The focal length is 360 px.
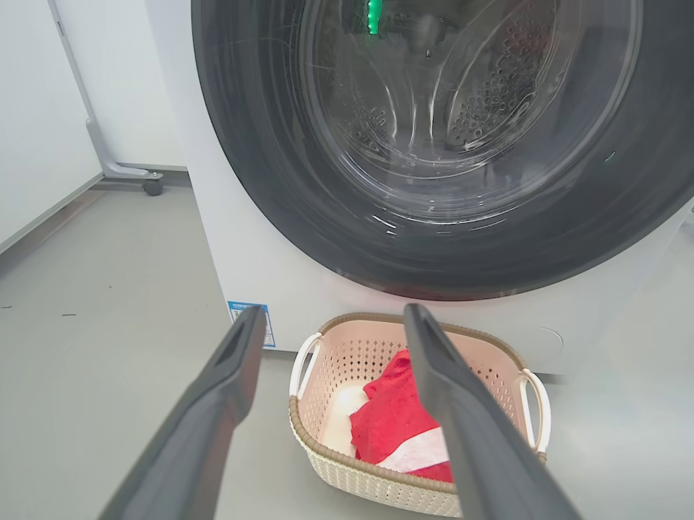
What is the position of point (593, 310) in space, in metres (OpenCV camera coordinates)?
(0.322, 0.066, 0.480)

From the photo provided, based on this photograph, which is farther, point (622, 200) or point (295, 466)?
point (295, 466)

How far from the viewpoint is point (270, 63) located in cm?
33.5

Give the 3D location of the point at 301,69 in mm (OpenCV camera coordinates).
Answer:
(-46, -190, 350)

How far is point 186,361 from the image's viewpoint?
60.0cm

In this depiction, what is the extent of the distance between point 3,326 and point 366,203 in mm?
752

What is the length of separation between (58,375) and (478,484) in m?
0.73

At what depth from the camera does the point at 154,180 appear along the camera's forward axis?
1.04 m

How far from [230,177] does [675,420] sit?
0.73 meters

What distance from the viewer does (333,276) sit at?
489 mm

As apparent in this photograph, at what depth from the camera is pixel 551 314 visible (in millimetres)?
491

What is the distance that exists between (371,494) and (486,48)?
0.47m

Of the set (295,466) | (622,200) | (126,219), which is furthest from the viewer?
(126,219)

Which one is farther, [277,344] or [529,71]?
[277,344]

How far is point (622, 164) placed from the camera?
0.33m

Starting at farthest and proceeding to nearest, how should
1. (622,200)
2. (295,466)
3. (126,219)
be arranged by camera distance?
(126,219)
(295,466)
(622,200)

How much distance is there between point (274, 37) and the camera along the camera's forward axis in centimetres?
32.2

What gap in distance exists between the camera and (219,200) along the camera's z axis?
0.43m

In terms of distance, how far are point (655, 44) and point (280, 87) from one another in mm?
317

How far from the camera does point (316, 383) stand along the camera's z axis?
1.543 ft

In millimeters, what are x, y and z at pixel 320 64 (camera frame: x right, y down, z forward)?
(-27, -199, 358)

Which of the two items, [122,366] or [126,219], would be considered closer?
[122,366]

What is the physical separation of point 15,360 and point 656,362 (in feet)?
3.68
